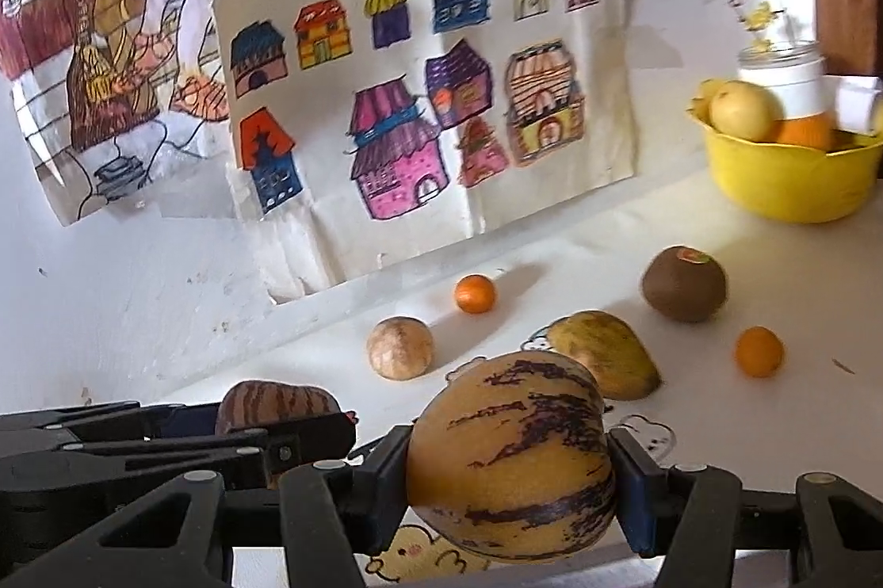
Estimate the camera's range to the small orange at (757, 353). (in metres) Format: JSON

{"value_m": 0.367}

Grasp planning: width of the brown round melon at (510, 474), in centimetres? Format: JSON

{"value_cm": 4.1}

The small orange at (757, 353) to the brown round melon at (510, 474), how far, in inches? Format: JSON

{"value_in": 12.0}

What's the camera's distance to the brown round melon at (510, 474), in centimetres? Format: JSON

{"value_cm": 10.8}

